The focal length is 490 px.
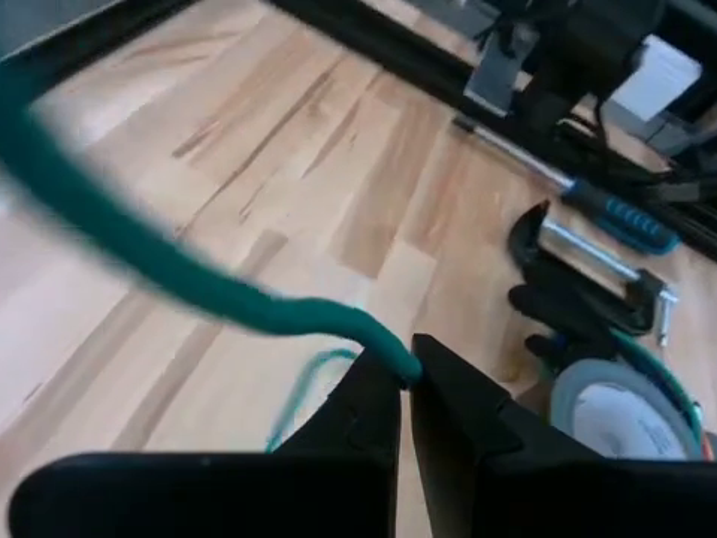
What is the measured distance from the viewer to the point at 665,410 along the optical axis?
0.284m

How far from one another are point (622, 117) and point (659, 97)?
21.7 cm

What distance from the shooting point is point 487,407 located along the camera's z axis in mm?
69

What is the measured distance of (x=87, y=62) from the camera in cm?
36.9

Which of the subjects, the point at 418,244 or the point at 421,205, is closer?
the point at 418,244

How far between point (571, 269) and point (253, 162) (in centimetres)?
28.3

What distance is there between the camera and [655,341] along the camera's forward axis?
1.422ft

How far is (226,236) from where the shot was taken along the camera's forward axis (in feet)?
1.070

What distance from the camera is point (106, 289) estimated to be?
27.4 centimetres

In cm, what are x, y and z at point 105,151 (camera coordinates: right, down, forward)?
(-17.4, -8.1, 32.7)

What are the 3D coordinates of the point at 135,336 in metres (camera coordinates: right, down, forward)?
(-0.124, 0.038, 0.265)

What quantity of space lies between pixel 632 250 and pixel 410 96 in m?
0.283

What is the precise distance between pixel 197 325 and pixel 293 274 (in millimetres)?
75

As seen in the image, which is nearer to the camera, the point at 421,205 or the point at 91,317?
the point at 91,317

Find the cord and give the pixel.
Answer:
(372, 336)

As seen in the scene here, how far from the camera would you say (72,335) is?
25.2cm

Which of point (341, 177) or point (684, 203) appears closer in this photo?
point (341, 177)

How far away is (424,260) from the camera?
38.5 centimetres
